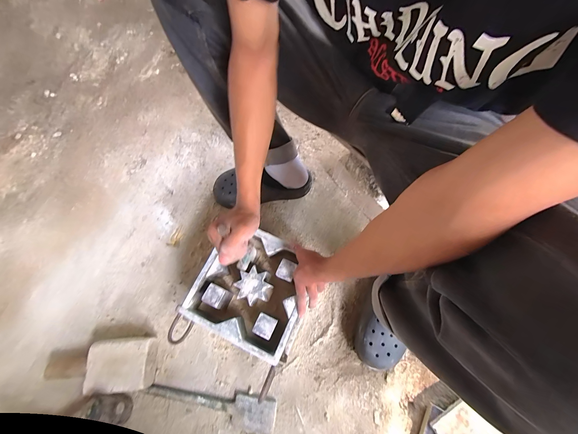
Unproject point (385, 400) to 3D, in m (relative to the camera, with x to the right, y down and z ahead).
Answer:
(0.216, 0.410, 0.544)

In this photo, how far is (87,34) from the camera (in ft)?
3.30

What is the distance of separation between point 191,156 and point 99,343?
0.54m

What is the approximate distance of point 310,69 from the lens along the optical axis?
40.2 cm

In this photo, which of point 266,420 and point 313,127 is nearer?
point 266,420

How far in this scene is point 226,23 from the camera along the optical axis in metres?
0.39

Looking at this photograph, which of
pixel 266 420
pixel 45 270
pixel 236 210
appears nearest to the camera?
pixel 236 210

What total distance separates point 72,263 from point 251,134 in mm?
649

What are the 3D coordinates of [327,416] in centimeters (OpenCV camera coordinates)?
(8.6, 44.4, 54.0)

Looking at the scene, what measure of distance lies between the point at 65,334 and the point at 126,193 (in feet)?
1.28

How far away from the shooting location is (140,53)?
953 mm

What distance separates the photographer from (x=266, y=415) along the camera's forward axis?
21.21 inches

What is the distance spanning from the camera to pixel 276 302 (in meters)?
0.56

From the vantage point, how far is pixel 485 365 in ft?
0.53

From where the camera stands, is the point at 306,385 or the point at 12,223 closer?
the point at 306,385

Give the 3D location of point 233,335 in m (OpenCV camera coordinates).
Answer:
(-0.110, 0.235, 0.481)

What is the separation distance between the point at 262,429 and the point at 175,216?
56.4 cm

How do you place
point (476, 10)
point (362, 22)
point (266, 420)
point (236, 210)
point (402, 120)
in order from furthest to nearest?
point (266, 420), point (236, 210), point (402, 120), point (362, 22), point (476, 10)

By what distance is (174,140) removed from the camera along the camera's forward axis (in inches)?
30.88

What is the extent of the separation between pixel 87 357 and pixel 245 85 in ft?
2.23

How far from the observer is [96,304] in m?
0.63

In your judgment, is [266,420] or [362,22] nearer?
[362,22]

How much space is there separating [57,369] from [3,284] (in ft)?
0.97
